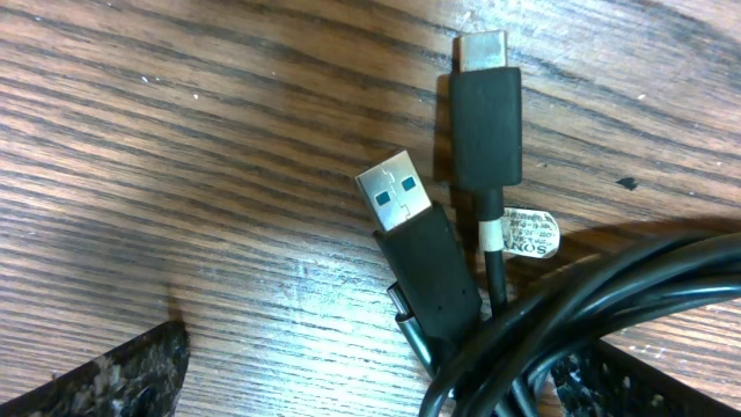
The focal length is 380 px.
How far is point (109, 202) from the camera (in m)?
0.082
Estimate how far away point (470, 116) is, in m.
0.069
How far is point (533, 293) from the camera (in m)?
0.081
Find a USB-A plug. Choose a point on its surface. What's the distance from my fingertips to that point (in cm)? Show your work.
Where the fingertips would meet: at (368, 342), depth ≈ 9.5 cm
USB-A plug: at (395, 194), depth ≈ 7.6 cm
Ahead = object depth - fingertip depth = 7.6 - 9.5 = -1.9 cm
Right of the fingertips ≈ 0.6 cm
Down from the fingertips ≈ -3.7 cm
Distance = sqrt(ahead^2 + right^2 + down^2) = sqrt((-1.9)^2 + 0.6^2 + (-3.7)^2) = 4.2 cm
